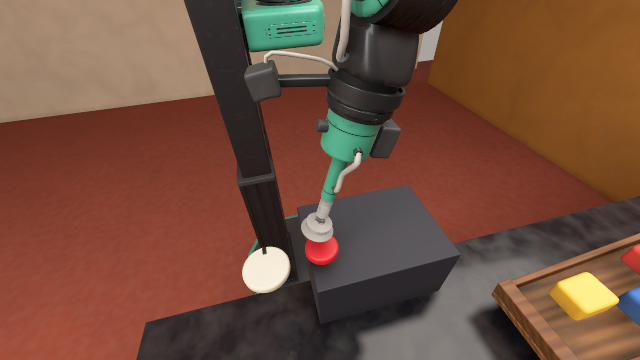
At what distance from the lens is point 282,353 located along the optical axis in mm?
384

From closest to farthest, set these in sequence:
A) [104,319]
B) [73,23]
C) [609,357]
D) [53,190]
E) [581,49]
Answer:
1. [609,357]
2. [104,319]
3. [581,49]
4. [53,190]
5. [73,23]

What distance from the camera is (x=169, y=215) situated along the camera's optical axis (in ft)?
6.109

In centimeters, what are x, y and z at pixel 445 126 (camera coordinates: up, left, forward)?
(57.3, -134.4, 265.7)

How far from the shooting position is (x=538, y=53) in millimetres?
2092

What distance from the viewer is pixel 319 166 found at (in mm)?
2230

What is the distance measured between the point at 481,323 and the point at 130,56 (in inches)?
160.02

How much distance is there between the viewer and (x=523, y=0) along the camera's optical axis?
6.980ft

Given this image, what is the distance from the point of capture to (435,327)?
0.402 metres

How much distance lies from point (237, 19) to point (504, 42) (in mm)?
2850

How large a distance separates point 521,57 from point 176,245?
3.223 meters

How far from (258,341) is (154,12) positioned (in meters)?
3.703

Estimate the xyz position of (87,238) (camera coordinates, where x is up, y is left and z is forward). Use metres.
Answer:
(-0.408, 1.623, 1.732)

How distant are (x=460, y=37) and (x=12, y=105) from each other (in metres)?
5.450

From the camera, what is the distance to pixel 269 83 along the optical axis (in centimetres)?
19.3

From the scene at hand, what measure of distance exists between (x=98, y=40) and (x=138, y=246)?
2.723 metres

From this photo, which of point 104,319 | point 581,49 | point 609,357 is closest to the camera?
point 609,357

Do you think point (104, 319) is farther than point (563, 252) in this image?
Yes

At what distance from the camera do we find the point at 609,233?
52.0 centimetres

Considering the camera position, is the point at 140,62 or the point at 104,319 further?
the point at 140,62

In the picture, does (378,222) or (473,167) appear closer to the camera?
(378,222)

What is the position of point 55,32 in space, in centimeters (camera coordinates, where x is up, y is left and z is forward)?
(162.2, 290.8, 272.8)

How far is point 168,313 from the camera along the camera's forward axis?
1336mm
